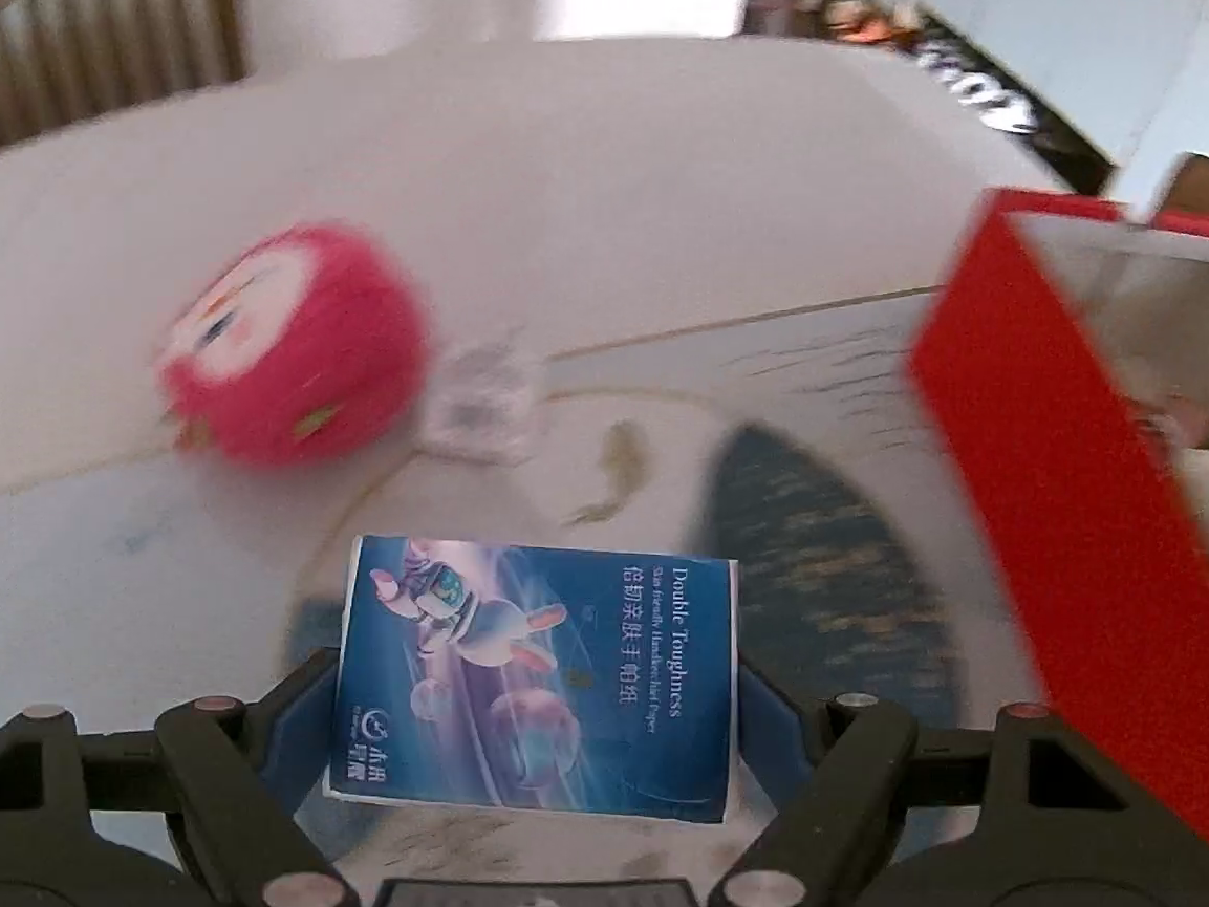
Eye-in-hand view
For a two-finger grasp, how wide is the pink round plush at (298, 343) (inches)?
Around 3.5 inches.
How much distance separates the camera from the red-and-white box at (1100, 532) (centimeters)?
Around 21.5 centimeters.
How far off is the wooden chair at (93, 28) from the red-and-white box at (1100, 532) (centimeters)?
Around 119.8 centimeters.
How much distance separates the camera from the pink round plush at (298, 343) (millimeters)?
Around 236 millimeters.
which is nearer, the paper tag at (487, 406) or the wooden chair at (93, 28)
The paper tag.
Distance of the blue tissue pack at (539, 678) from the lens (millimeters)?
Around 131 millimeters.
